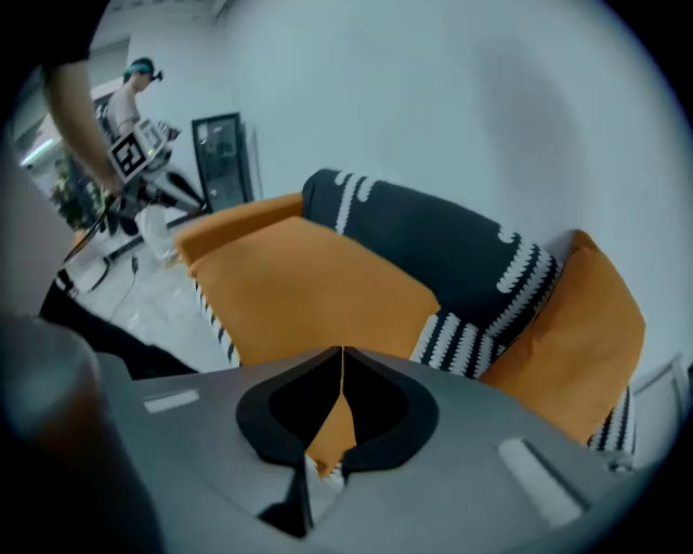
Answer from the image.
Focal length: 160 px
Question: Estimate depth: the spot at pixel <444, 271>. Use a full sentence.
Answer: The estimated depth of the spot at pixel <444, 271> from the camera is 432 mm.

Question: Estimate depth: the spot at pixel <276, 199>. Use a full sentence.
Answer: The estimated depth of the spot at pixel <276, 199> from the camera is 604 mm.

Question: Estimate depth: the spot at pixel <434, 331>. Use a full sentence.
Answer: The estimated depth of the spot at pixel <434, 331> from the camera is 412 mm.

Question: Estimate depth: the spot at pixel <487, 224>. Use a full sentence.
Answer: The estimated depth of the spot at pixel <487, 224> from the camera is 344 mm.

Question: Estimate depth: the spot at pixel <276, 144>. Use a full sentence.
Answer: The estimated depth of the spot at pixel <276, 144> from the camera is 772 mm.

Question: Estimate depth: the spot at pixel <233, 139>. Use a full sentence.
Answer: The estimated depth of the spot at pixel <233, 139> from the camera is 806 mm.

